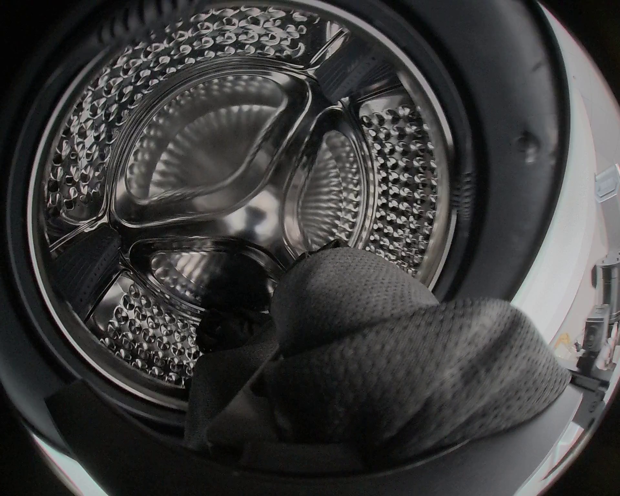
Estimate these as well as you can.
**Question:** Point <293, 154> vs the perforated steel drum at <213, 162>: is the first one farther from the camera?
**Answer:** Yes.

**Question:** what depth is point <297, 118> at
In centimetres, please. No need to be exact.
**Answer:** 24 centimetres.

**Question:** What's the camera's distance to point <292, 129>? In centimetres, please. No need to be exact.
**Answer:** 24 centimetres.

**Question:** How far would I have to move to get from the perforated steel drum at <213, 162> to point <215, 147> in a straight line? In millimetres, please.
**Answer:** 24 millimetres.

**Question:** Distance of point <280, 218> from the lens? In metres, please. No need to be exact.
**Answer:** 0.28 metres.

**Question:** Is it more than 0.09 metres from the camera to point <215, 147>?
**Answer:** Yes.

